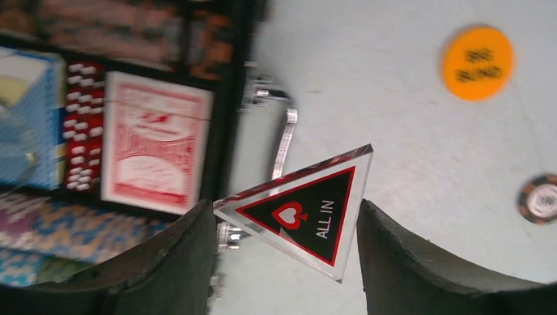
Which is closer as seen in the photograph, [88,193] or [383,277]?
[383,277]

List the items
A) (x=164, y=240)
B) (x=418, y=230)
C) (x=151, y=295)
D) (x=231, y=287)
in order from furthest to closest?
(x=231, y=287), (x=418, y=230), (x=164, y=240), (x=151, y=295)

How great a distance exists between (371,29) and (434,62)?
0.050 meters

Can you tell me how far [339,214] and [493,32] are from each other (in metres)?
0.182

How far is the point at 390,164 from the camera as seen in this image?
259mm

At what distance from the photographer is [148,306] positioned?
7.2 centimetres

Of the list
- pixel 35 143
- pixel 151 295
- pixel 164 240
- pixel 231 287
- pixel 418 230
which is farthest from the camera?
pixel 231 287

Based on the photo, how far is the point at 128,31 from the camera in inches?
7.83

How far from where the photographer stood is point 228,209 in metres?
0.144

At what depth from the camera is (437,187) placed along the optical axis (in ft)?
0.859

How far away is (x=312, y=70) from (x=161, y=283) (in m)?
0.194

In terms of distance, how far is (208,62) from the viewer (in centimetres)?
20.6

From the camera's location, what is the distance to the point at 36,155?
0.238 metres

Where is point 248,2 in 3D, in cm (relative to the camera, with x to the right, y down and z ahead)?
(-1.7, -8.7, 19.8)

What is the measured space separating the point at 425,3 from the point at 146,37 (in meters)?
0.177

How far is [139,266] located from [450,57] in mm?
236

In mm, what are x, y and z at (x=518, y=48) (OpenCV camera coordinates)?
(164, -74, 232)

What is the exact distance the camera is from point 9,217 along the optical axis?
237 millimetres

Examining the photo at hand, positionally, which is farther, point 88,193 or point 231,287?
point 231,287

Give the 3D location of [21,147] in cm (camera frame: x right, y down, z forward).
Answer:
(-17.0, -0.6, 23.5)

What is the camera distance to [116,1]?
0.651 ft

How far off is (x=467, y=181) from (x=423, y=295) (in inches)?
8.76

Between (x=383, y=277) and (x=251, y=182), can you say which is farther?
(x=251, y=182)
